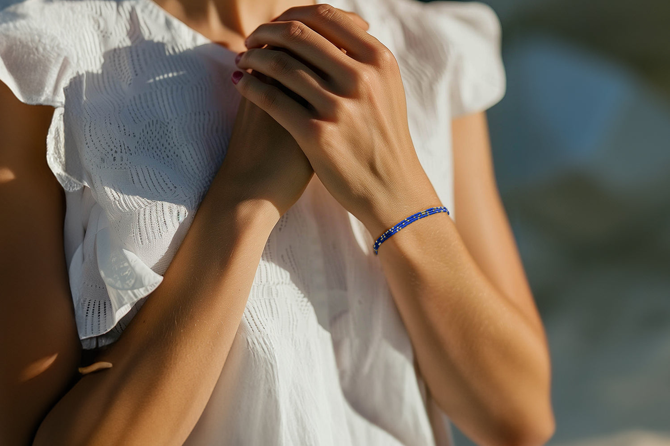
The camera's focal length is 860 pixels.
Relative to the camera, the blue beaded bracelet sits at a depth of 24in.
The depth of the point at (2,147) is 22in.
The estimated depth of the point at (292,69) from the camera is 23in.
In this image, the depth of the point at (214,311) is roughly 22in.
